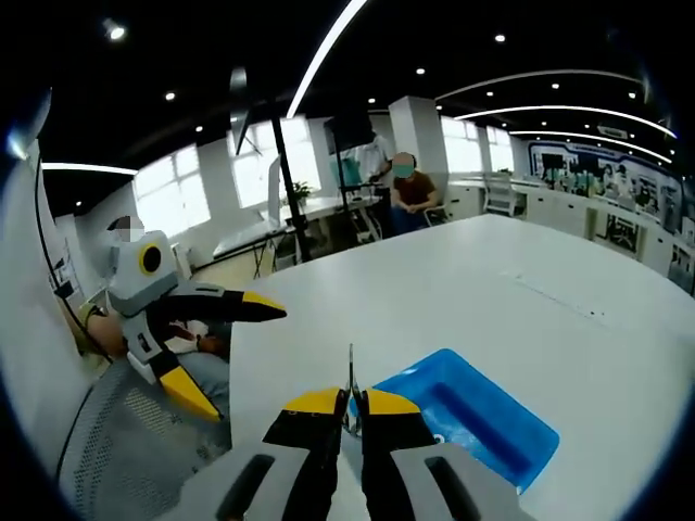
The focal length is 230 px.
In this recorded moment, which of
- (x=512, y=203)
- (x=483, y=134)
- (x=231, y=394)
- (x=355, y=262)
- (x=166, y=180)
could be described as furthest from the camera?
(x=483, y=134)

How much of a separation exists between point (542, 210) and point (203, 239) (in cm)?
509.8

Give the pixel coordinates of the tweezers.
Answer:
(352, 383)

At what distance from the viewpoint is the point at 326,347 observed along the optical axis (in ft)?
1.109

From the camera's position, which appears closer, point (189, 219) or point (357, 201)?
point (357, 201)

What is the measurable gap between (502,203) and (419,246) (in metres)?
2.343

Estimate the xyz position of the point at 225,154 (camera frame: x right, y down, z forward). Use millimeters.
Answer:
(-2244, -2199, 3233)

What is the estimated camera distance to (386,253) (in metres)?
0.665

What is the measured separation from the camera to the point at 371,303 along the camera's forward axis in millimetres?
436

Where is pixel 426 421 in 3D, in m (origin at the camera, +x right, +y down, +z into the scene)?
(0.079, 0.150, 0.196)

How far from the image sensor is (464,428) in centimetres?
17.4

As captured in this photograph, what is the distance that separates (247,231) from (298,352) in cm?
65.1

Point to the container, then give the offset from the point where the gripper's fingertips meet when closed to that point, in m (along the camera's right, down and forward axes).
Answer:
[483,421], offset (0.130, 0.084, 0.043)

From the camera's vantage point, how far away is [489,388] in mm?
167

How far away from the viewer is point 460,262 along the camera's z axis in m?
0.530

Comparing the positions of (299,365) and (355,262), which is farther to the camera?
(355,262)

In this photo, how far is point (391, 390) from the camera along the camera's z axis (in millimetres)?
204

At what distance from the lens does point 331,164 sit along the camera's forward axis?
1.901 meters

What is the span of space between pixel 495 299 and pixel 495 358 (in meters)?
0.154
